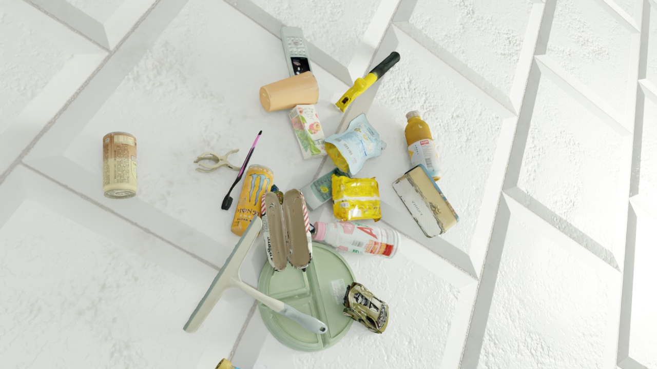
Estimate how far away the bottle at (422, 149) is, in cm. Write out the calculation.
Edges: (417, 111), (430, 175)
Real size ≈ 17.0 cm
Apparent size = √((430 - 417)² + (175 - 111)²) = 65 px
Focal length ≈ 470 px
Distance = focal length · real size / apparent size = 470 · 17.0 / 65 = 122.9 cm
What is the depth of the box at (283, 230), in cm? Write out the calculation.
Edges: (290, 189), (299, 268)
Real size ≈ 15.9 cm
Apparent size = √((299 - 290)² + (268 - 189)²) = 80 px
Distance = focal length · real size / apparent size = 470 · 15.9 / 80 = 93.4 cm
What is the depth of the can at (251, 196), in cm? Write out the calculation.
Edges: (260, 164), (240, 236)
Real size ≈ 15.2 cm
Apparent size = √((260 - 240)² + (236 - 164)²) = 75 px
Distance = focal length · real size / apparent size = 470 · 15.2 / 75 = 95.3 cm
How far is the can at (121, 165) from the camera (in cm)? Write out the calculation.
Edges: (120, 131), (119, 198)
Real size ≈ 12.4 cm
Apparent size = √((120 - 119)² + (198 - 131)²) = 67 px
Distance = focal length · real size / apparent size = 470 · 12.4 / 67 = 87.0 cm
